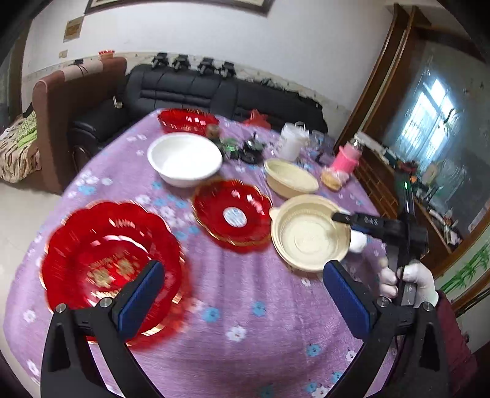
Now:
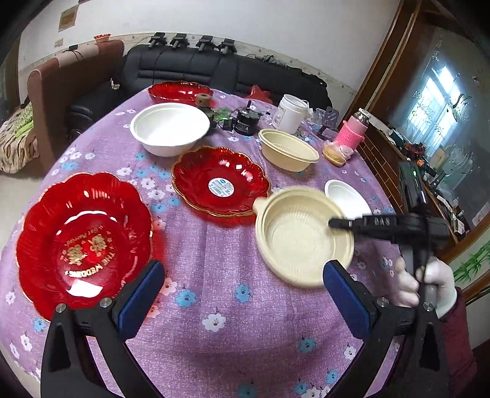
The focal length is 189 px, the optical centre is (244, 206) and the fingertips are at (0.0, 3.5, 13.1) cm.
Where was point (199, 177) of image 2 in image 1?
[215, 207]
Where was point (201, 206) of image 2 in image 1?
[218, 234]
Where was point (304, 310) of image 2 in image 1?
[310, 321]
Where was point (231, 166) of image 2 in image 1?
[242, 197]
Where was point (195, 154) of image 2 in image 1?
[210, 187]
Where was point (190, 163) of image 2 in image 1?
[206, 194]
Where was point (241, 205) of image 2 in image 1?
[253, 233]
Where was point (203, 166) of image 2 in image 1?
[218, 197]
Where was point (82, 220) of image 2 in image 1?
[108, 245]
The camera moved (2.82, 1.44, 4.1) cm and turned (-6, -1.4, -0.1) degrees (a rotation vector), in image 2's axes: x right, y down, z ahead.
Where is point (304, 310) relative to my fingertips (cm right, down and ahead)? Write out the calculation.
In image 1: (310, 321)
Lens distortion: too large to triangulate
Estimated depth ≈ 21.5 cm
Right of the camera ≈ 8.1 cm
Down from the camera ≈ 13.9 cm
Offset = (right, down, depth) - fingertips = (8.1, 13.9, 21.5) - (0.0, 3.5, 13.1) = (8.1, 10.4, 8.4) cm
Would the fingertips close on that exact spot? no
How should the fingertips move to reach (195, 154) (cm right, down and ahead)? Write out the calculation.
In image 1: (210, 187)
Lens distortion: too large to triangulate
Estimated depth ≈ 32.0 cm
Right of the camera ≈ -8.6 cm
Down from the camera ≈ -9.1 cm
Offset = (right, down, depth) - fingertips = (-8.6, -9.1, 32.0) - (0.0, 3.5, 13.1) = (-8.6, -12.6, 18.9) cm
Would the fingertips close on that exact spot? no
